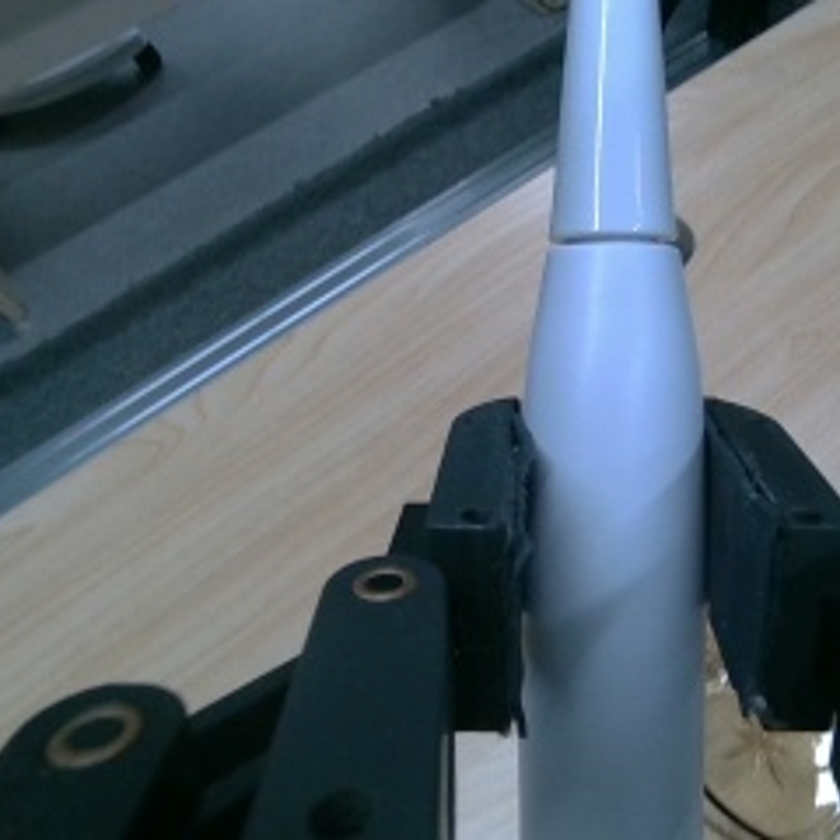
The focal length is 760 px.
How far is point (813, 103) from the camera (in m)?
0.44
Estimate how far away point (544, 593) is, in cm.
9.4
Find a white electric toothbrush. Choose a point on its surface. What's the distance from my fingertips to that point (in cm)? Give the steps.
Where the fingertips would meet: pixel (597, 470), depth ≈ 11.4 cm
White electric toothbrush: pixel (610, 747), depth ≈ 9.3 cm
Ahead = object depth − fingertip depth = 9.3 − 11.4 = -2.1 cm
Right of the fingertips ≈ 0.0 cm
Down from the fingertips ≈ 3.3 cm
Total distance = √(ahead² + right² + down²) = √((-2.1)² + 0.0² + 3.3²) = 3.9 cm
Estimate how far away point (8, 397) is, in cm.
119.4
